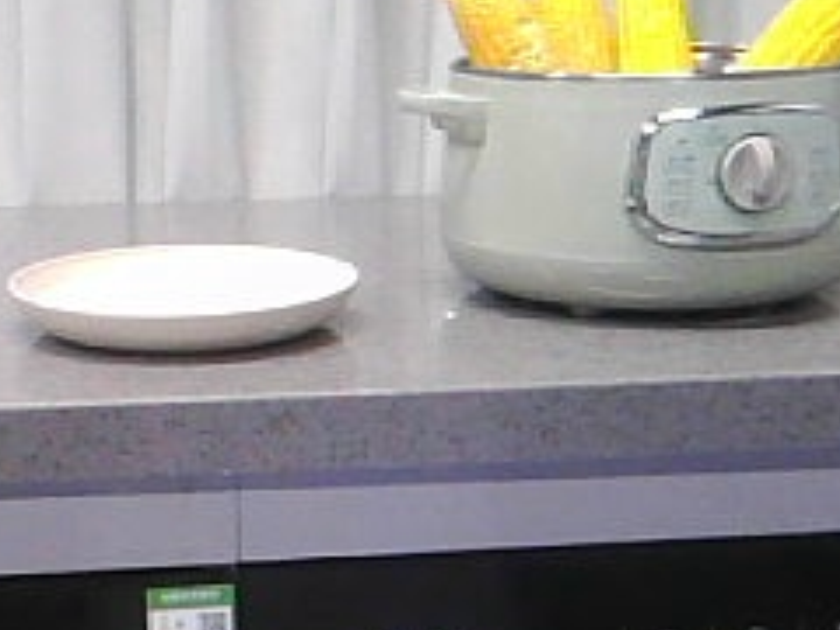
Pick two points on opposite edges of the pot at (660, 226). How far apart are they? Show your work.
True size ≈ 12.3 cm
Opposite edges: (650, 75), (666, 309)
Apparent size = √((666 − 650)² + (309 − 75)²) = 235 px
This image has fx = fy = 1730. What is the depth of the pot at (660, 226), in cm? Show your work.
Distance = focal length × true size ÷ apparent size = 1730 × 12.3 ÷ 235 = 90.5 cm
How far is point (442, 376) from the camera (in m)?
0.849
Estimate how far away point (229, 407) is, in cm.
81.7
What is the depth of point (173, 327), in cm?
87.0
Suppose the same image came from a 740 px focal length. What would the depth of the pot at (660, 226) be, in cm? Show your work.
Distance = focal length × true size ÷ apparent size = 740 × 12.3 ÷ 235 = 38.7 cm
